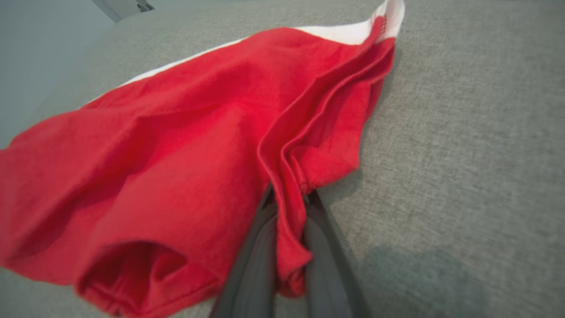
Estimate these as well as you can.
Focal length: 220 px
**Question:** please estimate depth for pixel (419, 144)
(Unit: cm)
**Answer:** around 10.2cm

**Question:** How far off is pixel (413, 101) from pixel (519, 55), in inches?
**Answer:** around 2.1in

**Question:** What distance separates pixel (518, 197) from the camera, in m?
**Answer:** around 0.079m

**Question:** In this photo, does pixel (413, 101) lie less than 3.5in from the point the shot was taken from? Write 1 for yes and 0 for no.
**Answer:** 0

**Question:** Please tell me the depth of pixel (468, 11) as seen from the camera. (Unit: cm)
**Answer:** around 12.2cm

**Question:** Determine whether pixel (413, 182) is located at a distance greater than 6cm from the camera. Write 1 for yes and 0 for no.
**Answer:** 1

